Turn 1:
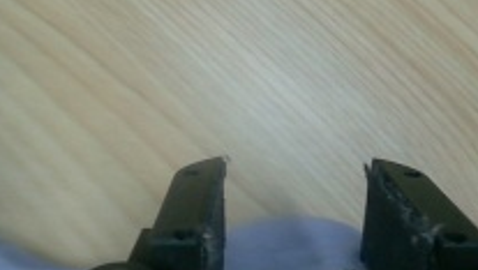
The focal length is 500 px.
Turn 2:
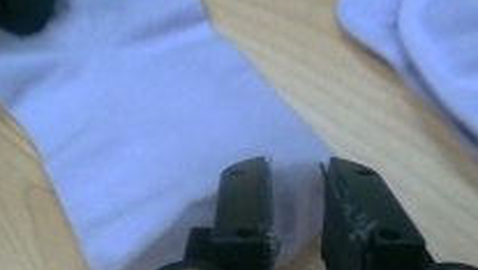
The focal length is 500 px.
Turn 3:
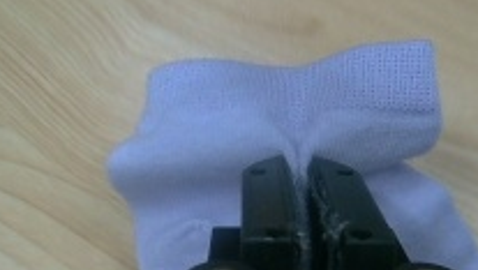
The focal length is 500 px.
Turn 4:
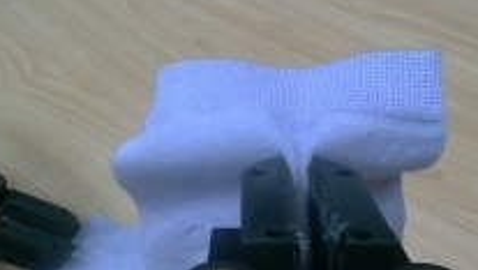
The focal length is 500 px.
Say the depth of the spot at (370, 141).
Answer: 3.9 inches
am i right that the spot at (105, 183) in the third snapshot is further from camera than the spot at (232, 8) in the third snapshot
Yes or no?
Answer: no
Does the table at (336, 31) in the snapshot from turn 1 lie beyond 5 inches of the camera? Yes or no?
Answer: yes
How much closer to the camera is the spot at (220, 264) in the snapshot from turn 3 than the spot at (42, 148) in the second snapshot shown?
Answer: 4.1 inches
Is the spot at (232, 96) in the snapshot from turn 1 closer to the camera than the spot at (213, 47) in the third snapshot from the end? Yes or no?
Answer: yes
